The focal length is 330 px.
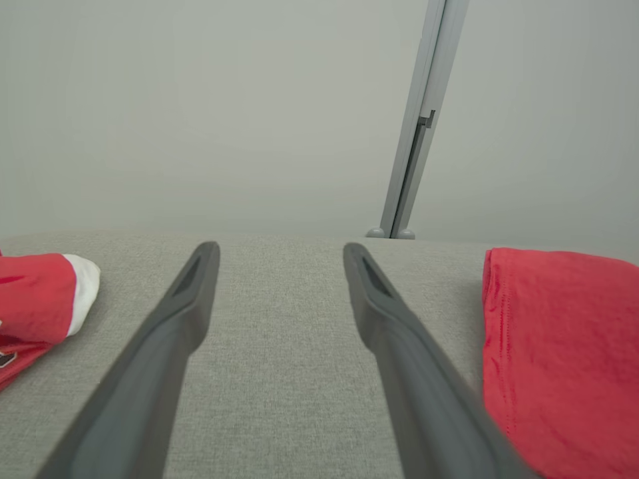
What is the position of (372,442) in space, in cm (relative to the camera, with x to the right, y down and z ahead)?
(3.1, 11.9, 19.7)

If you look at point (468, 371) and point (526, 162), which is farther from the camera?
point (526, 162)

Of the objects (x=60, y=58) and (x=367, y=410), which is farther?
(x=60, y=58)

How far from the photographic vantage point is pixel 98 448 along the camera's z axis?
49mm

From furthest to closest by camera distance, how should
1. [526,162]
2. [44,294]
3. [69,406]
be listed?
[526,162] → [44,294] → [69,406]

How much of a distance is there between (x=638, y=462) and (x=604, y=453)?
19mm

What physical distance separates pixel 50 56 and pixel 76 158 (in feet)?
0.604

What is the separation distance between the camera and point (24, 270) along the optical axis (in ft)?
0.722

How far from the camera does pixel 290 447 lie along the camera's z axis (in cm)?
18.8

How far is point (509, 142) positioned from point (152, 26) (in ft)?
2.329

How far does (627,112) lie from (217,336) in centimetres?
88.7

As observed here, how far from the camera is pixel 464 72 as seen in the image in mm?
614

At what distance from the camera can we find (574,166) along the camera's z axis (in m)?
0.727

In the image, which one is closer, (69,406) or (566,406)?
(69,406)

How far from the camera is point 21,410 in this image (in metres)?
0.182

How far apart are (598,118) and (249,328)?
81.0 cm

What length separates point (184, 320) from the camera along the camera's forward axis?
0.076m

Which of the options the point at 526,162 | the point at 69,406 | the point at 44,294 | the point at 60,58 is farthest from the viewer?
the point at 526,162

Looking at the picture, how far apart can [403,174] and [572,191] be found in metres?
0.386

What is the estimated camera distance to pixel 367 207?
728 mm

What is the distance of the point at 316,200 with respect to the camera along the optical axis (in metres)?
0.707

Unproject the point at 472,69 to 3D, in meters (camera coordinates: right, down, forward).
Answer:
(0.282, -0.314, 0.613)

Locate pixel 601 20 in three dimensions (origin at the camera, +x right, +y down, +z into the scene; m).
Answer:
(0.508, -0.394, 0.590)
